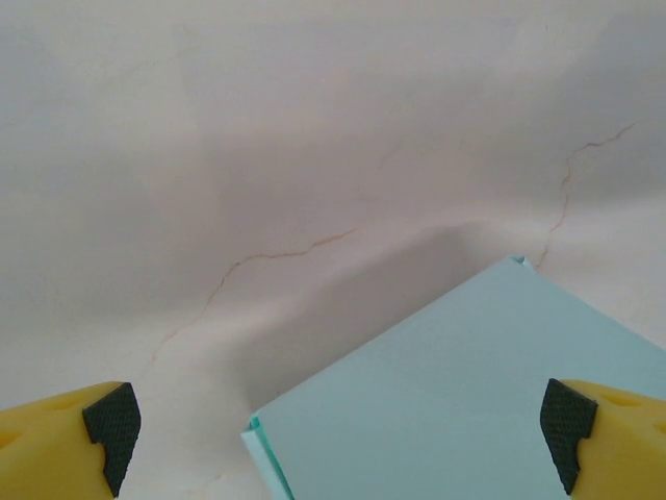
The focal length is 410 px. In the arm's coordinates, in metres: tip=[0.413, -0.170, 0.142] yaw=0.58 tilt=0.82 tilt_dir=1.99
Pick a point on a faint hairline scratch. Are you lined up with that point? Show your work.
Faint hairline scratch: pixel (565, 186)
Going straight down, the gripper lands at: (304, 402)
Error right in the image ~ 0.175 m
Error up in the image ~ 0.133 m
Image right, in the arm's axes = (cos(yaw), sin(yaw)) = (cos(0.58), sin(0.58)) = (0.836, 0.548)
Image up, in the arm's axes = (-sin(yaw), cos(yaw)) = (-0.548, 0.836)
Move = error right * image right + error up * image up = 0.175 * (0.836, 0.548) + 0.133 * (-0.548, 0.836) = (0.073, 0.207) m
New position = tip + move = (0.413, -0.170) + (0.073, 0.207) = (0.486, 0.037) m
Distance to move = sqrt(0.073**2 + 0.207**2) = 0.219 m
Lined up (within 0.02 m)? 0.219 >= 0.02, so no
